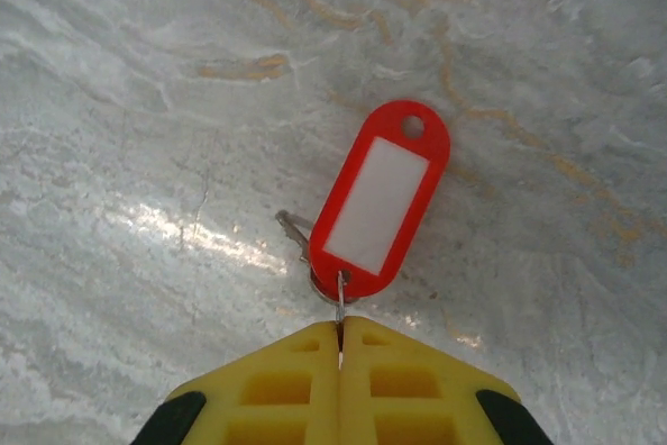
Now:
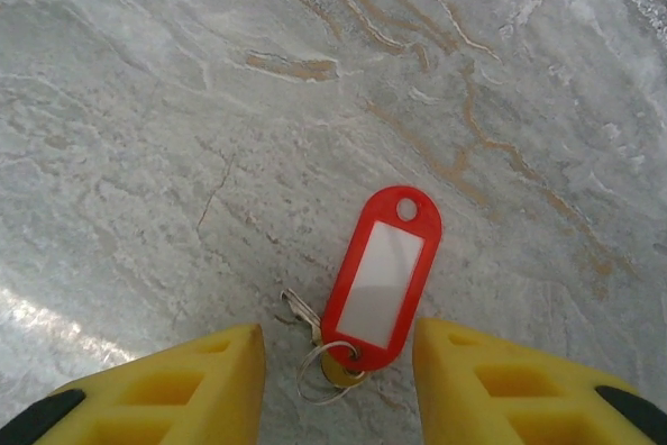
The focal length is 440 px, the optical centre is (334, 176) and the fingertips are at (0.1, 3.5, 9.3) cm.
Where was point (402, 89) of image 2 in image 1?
[364, 69]
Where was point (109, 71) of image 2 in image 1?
[82, 110]
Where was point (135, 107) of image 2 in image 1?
[112, 139]
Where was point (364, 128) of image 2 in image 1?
[329, 121]
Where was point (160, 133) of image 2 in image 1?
[139, 160]
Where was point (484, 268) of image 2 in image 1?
[480, 247]
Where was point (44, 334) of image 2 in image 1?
[101, 334]
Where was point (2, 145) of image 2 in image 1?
[23, 192]
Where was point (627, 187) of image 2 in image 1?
[662, 135]
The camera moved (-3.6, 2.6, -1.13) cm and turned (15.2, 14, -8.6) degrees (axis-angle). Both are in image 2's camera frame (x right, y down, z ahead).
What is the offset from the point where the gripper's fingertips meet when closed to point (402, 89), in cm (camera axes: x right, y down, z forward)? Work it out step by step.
Match in image 1: (364, 69)
Lens distortion: small
Without the rotation = (364, 69) rotated by (-15.2, -14, 8.6) degrees = (263, 185)
Disparity in x = 263 - 402 = -139 px
Pixels from centre = 263 - 334 = -71 px
Depth = (focal length × move right - pixels from centre × move ahead) / disparity = (440 × (-3.6) - (-71) × (-1.13)) / (-139) = (-1584 - 80.23) / (-139) = -1664.23 / (-139) = 12.0 cm
Right of the camera = (x - centre x) × depth / focal length = (402 - 334) × 12.0 / 440 = 1.9 cm
Down from the camera = (y - centre y) × depth / focal length = (89 - 176) × 12.0 / 440 = -2.4 cm
Offset = (right, down, depth) - fingertips = (1.9, -2.4, 12.0) - (0.1, 3.5, 9.3) = (1.8, -5.9, 2.7) cm
Would closing now pinch that exact spot? no
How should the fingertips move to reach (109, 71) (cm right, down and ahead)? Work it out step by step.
Match in image 1: (82, 110)
Lens distortion: small
Without the rotation = (82, 110) rotated by (-15.2, -14, 8.6) degrees = (-74, 174)
Disparity in x = -74 - 109 = -183 px
Pixels from centre = -74 - 334 = -408 px
Depth = (focal length × move right - pixels from centre × move ahead) / disparity = (440 × (-3.6) - (-408) × (-1.13)) / (-183) = (-1584 - 461.04) / (-183) = -2045.04 / (-183) = 11.2 cm
Right of the camera = (x - centre x) × depth / focal length = (109 - 334) × 11.2 / 440 = -5.7 cm
Down from the camera = (y - centre y) × depth / focal length = (71 - 176) × 11.2 / 440 = -2.7 cm
Offset = (right, down, depth) - fingertips = (-5.7, -2.7, 11.2) - (0.1, 3.5, 9.3) = (-5.8, -6.2, 1.9) cm
Would closing now pinch that exact spot? no
